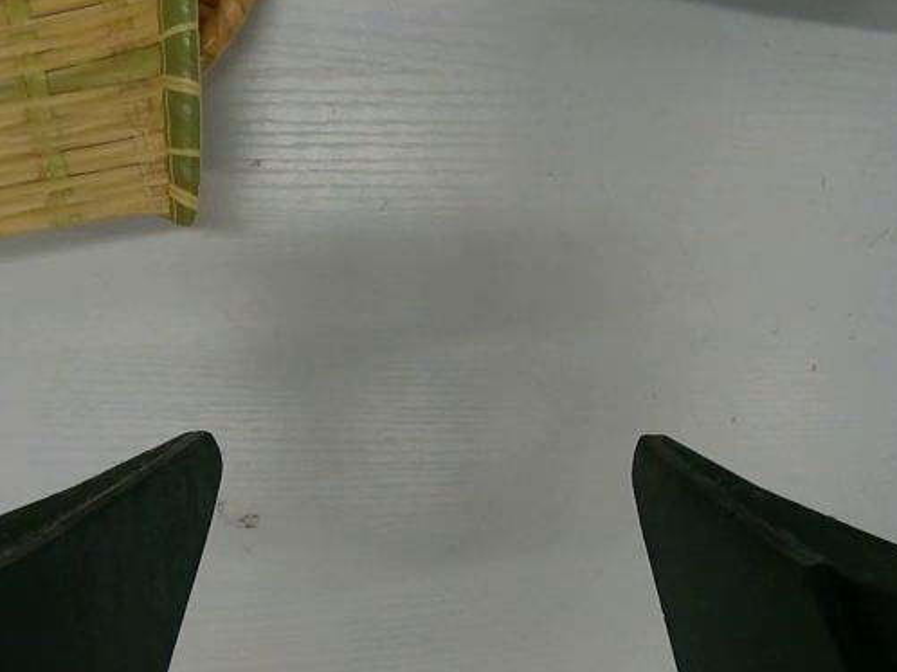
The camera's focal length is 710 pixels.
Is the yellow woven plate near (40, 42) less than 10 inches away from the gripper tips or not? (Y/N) Y
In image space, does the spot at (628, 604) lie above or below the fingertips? below
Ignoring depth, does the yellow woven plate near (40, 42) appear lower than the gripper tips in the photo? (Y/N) N
